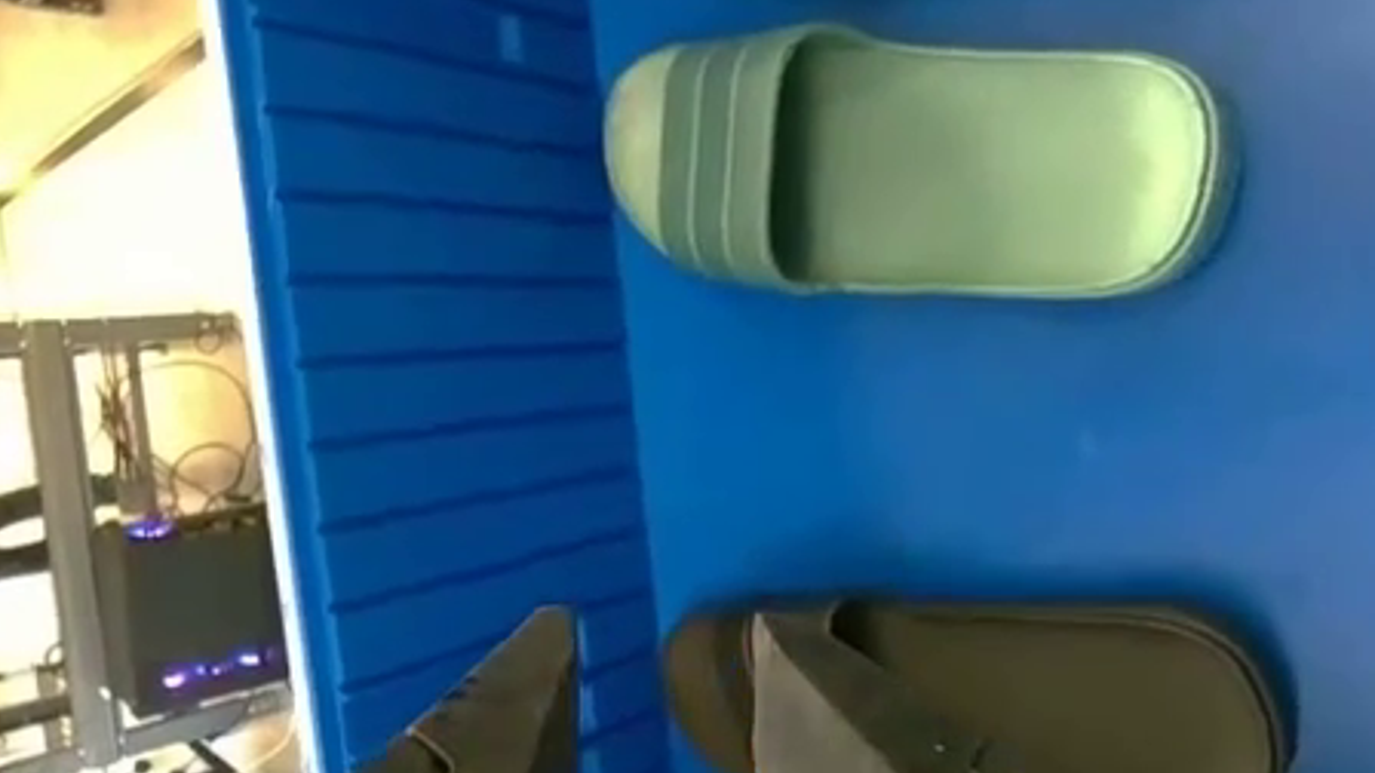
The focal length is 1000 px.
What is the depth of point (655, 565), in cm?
51.8
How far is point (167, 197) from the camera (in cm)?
336.7
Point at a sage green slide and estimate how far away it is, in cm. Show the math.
Pixel: (839, 161)
Endpoints: (911, 294), (920, 49)
Size in pixels = sqrt((920 - 911)**2 + (294 - 49)**2) = 245 px
Physical size ~ 8.7 cm
Distance from the camera = focal length * physical size / size in pixels = 1000 * 8.7 / 245 = 35.5 cm
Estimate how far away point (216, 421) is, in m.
3.209
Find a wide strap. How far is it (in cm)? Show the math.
Pixel: (722, 84)
Endpoints: (722, 275), (739, 42)
Size in pixels = sqrt((739 - 722)**2 + (275 - 42)**2) = 234 px
Physical size ~ 8.9 cm
Distance from the camera = focal length * physical size / size in pixels = 1000 * 8.9 / 234 = 38.0 cm
